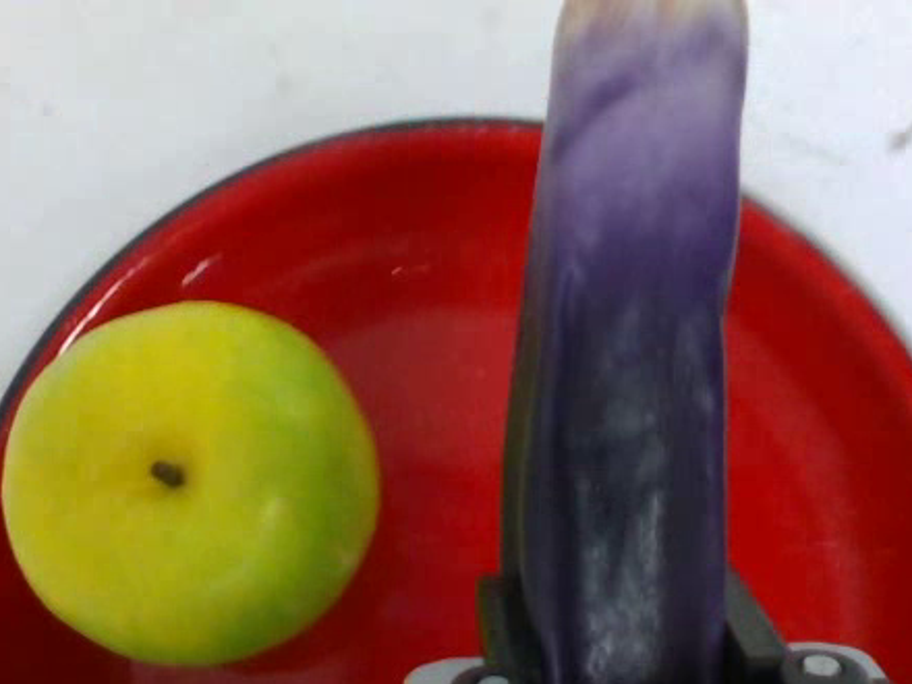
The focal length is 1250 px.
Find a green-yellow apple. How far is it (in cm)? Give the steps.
Position in the image: (193, 481)
Edges: (107, 323), (269, 646)
Span in pixels = sqrt((269 - 107)^2 + (646 - 323)^2) = 361 px
Real span: about 7.6 cm
Depth = focal length * real span / span in pixels = 1250 * 7.6 / 361 = 26.3 cm
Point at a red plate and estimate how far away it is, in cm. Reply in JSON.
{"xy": [378, 239], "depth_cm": 31.2}
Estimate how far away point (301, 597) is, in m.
0.262
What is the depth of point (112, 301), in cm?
29.2
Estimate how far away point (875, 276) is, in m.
0.322
